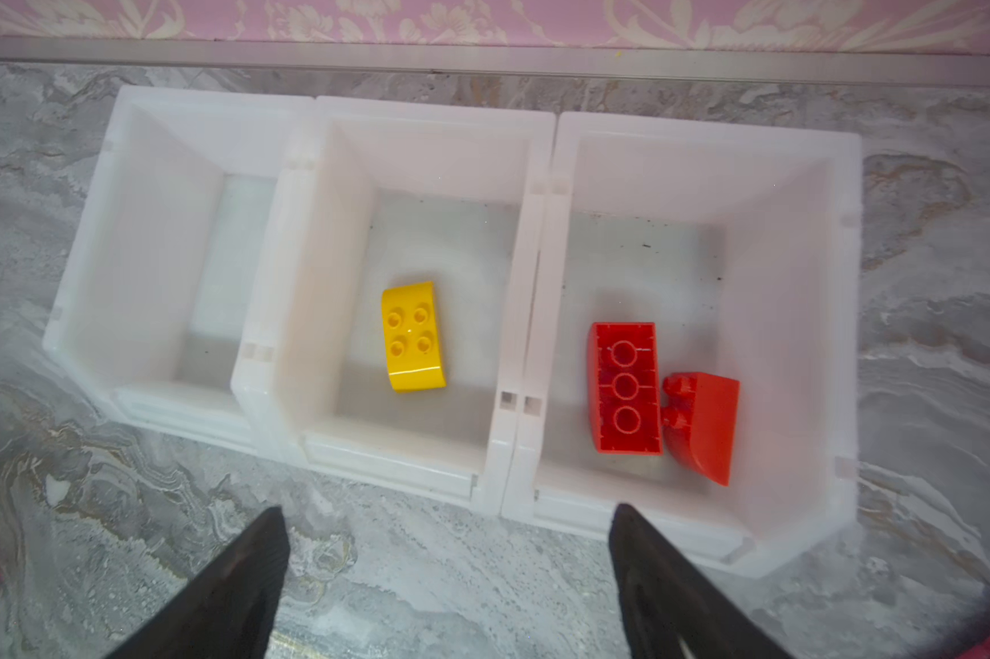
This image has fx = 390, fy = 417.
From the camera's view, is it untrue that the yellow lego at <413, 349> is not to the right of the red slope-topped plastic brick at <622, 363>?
No
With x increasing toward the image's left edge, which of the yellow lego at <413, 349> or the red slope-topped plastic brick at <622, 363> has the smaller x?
The red slope-topped plastic brick
